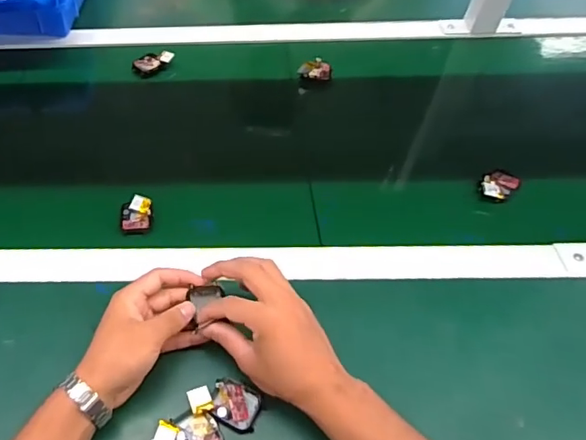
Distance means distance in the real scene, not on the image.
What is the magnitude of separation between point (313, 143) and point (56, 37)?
665 millimetres

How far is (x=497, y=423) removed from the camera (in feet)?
1.587

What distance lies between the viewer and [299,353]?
0.416 meters

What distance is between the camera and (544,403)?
1.622 ft

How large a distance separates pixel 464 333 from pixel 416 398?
0.076 meters

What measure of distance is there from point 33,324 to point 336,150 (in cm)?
90.2

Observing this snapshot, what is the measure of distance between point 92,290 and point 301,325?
229 mm

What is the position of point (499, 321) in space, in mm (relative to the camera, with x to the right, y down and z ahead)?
(185, 95, 525)

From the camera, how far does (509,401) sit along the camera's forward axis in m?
0.492

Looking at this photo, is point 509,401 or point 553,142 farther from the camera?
point 553,142

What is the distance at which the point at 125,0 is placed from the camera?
2.933ft

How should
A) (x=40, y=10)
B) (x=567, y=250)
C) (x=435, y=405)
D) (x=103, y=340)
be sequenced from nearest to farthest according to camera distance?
(x=103, y=340) → (x=435, y=405) → (x=567, y=250) → (x=40, y=10)

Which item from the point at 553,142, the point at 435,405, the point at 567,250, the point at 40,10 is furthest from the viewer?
the point at 553,142

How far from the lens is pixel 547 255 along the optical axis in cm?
60.5

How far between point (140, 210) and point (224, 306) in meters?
0.197

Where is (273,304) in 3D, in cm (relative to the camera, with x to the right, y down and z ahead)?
(-2.0, 6.9, 42.6)

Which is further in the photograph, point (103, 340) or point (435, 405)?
point (435, 405)

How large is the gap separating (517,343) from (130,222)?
402mm

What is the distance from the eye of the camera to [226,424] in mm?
443

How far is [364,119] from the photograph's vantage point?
1.217 meters

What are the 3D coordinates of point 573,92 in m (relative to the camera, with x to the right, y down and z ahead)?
(0.443, -0.210, 0.940)

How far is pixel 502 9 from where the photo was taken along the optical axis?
81.4 centimetres

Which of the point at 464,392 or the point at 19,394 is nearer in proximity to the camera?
the point at 19,394
